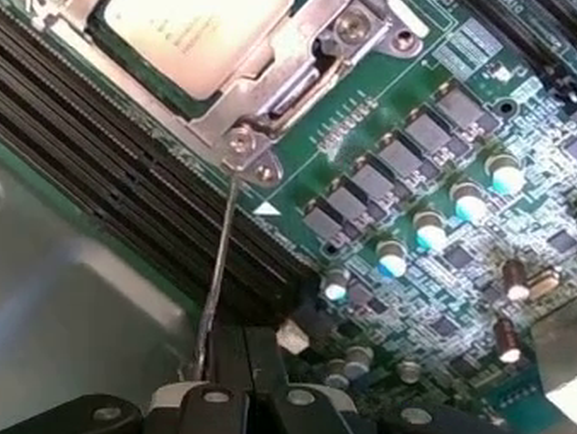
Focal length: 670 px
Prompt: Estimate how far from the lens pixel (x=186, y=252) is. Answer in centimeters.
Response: 22.5 centimeters

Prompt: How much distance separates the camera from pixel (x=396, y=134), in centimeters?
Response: 19.2 centimeters

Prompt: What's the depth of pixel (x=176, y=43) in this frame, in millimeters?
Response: 181 millimeters

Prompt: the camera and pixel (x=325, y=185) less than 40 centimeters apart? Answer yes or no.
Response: yes

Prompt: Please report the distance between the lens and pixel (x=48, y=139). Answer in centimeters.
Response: 20.8 centimeters

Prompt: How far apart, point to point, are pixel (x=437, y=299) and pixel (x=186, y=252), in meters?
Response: 0.081 meters

